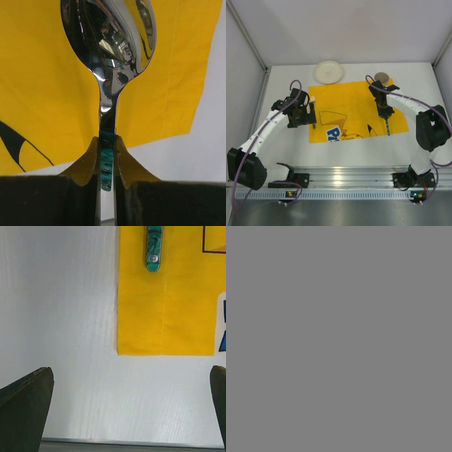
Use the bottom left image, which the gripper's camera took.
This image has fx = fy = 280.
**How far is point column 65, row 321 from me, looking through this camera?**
I'd estimate 10.2 inches.

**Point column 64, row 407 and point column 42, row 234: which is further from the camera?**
point column 64, row 407

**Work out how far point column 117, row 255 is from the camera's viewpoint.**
Roughly 9.1 inches.

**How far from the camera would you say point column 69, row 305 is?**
9.9 inches from the camera.

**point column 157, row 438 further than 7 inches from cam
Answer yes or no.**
Yes.

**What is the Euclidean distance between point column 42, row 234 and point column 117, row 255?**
Looks like 2.5 inches.

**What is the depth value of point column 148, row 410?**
About 12.3 inches.

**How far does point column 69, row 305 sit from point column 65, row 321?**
About 0.7 inches apart.

